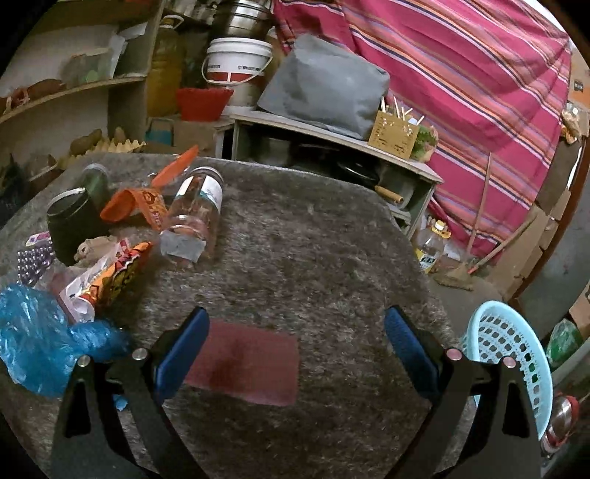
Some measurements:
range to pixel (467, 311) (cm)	95
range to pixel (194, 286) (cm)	19
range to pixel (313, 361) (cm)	16
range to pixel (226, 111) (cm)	79
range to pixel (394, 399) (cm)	13
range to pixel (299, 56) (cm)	63
